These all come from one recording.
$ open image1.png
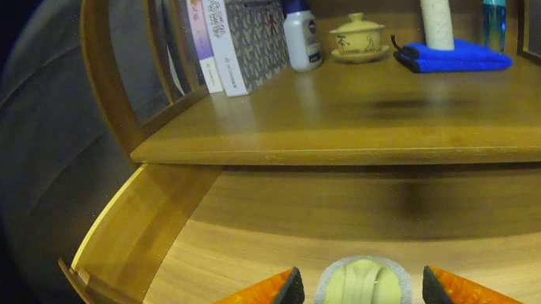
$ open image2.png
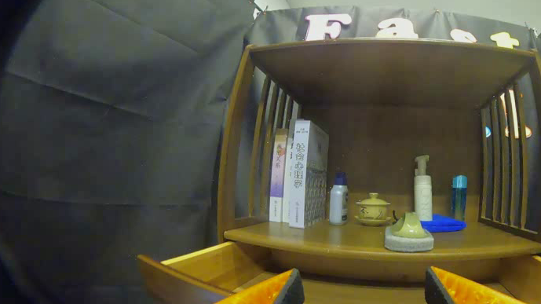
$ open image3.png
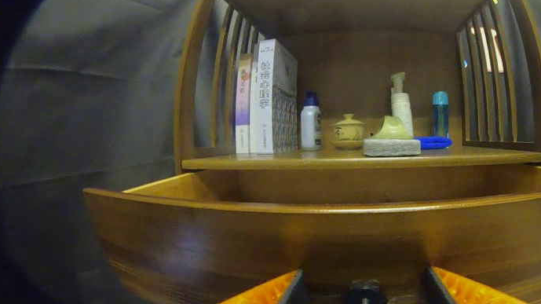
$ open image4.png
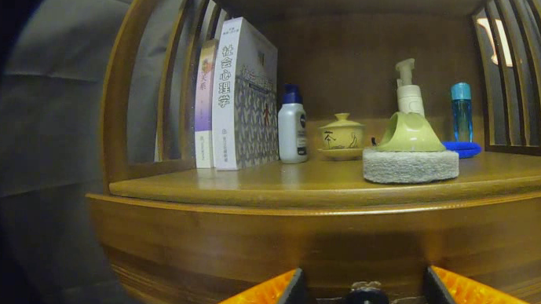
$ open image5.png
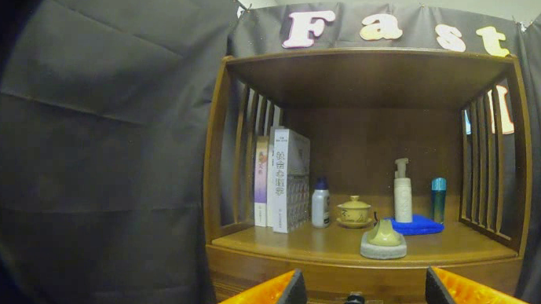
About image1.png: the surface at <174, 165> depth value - 0.312m
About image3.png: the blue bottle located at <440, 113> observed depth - 0.465m
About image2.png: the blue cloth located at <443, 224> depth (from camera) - 0.421m
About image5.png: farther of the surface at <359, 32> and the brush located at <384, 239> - The surface at <359, 32>
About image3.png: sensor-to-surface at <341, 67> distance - 0.631m
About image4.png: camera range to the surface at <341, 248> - 0.138m
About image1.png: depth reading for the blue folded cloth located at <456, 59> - 0.232m
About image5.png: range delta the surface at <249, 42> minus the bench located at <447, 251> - 1.050m
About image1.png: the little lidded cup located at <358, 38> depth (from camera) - 0.307m
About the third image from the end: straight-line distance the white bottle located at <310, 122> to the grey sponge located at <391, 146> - 0.253m
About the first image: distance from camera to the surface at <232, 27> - 0.284m
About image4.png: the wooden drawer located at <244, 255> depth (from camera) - 0.159m
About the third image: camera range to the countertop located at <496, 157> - 0.228m
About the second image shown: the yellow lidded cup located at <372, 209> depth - 0.527m
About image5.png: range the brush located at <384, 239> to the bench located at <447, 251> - 0.123m
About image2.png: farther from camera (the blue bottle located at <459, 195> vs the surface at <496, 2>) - The surface at <496, 2>
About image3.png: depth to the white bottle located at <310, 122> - 0.524m
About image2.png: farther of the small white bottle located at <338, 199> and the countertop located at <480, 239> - The small white bottle
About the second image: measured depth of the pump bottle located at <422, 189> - 0.519m
